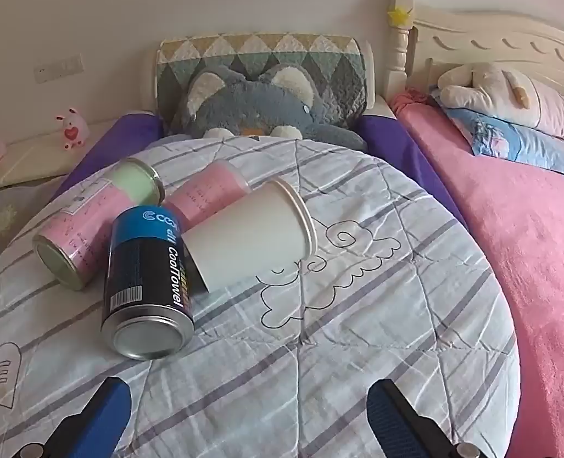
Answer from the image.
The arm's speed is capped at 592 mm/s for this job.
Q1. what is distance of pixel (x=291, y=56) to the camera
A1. 985 millimeters

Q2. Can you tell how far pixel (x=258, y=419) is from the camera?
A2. 190 millimeters

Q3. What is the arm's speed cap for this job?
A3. The arm's speed is capped at 592 mm/s.

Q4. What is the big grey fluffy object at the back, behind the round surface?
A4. It is a large plush toy with ears.

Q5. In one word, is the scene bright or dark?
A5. Bright

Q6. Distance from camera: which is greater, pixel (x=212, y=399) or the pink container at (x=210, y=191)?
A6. the pink container at (x=210, y=191)

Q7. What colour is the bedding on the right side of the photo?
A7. The bedding on the right is pink.

